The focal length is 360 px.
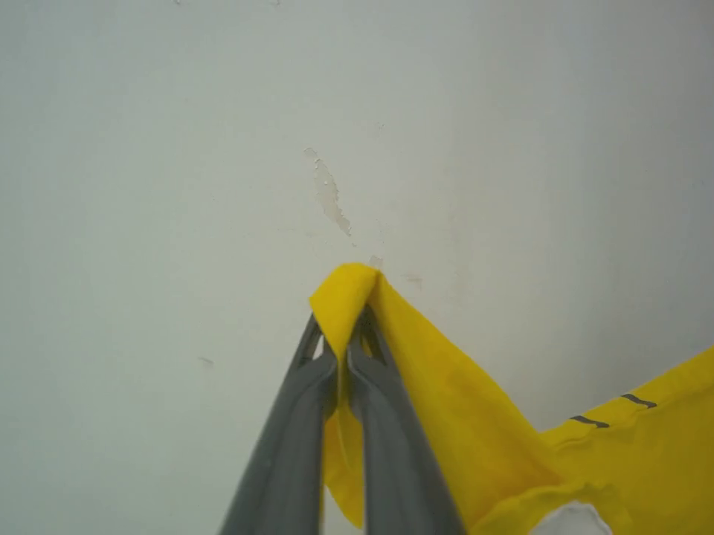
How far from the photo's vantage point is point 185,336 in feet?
0.972

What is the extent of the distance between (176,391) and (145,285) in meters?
0.092

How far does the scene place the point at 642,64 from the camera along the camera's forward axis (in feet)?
1.467

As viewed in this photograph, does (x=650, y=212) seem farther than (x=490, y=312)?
Yes

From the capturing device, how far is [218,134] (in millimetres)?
294

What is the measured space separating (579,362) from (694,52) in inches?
18.04

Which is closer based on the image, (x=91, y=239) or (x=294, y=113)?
(x=91, y=239)

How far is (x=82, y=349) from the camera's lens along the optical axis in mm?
272

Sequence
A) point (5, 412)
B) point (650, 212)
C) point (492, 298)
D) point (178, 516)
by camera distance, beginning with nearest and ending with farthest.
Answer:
point (5, 412), point (178, 516), point (492, 298), point (650, 212)

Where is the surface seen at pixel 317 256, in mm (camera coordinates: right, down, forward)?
(-36, -10, 330)

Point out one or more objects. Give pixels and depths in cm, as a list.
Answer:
- pale wall [101, 186]: 27.0 cm

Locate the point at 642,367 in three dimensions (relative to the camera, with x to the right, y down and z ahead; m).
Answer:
(0.409, 0.143, 0.506)

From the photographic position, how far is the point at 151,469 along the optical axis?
0.965 ft

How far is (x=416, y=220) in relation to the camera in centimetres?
36.2

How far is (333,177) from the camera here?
12.95 inches

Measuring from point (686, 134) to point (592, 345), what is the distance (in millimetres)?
324

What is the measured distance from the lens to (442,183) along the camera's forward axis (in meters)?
0.368

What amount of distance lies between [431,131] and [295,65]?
138mm
